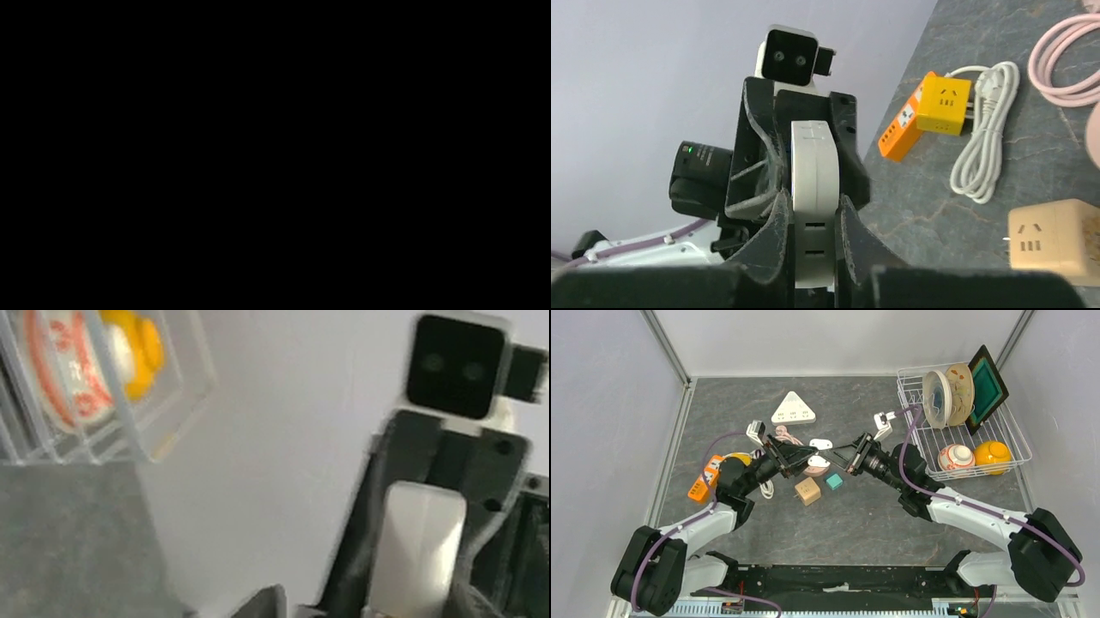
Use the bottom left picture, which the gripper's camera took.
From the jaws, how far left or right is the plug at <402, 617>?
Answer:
8 millimetres right, roughly.
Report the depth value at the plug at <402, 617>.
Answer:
Roughly 135 millimetres.
